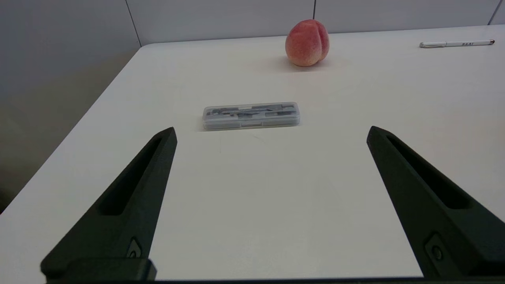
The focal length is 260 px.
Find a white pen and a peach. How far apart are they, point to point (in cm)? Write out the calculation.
White pen: at (474, 42), depth ≈ 50.0 cm
Peach: at (307, 40), depth ≈ 41.7 cm
Gap in the image plane ≈ 34.9 cm
Depth gap = 50.0 − 41.7 = 8.3 cm
Total distance = √(gap in the image plane² + depth gap²) = √(34.9² + 8.3²) = 35.9 cm
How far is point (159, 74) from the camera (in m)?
0.466
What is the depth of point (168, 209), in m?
0.242
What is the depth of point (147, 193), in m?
0.085
